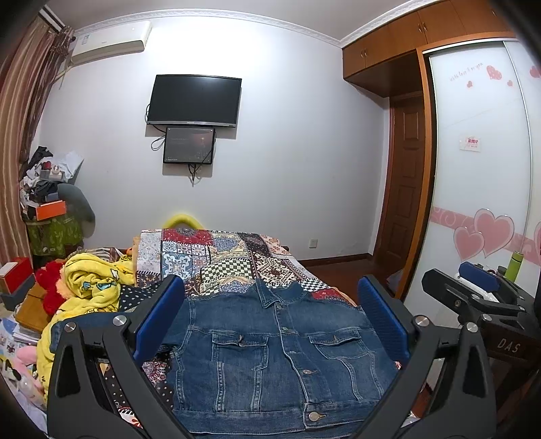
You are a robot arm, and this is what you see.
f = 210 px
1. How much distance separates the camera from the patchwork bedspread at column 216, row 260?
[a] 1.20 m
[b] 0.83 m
[b]
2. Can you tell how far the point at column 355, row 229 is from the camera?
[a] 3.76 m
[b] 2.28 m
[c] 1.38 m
[b]
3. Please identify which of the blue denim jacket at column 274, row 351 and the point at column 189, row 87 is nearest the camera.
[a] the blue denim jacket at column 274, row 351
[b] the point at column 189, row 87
[a]
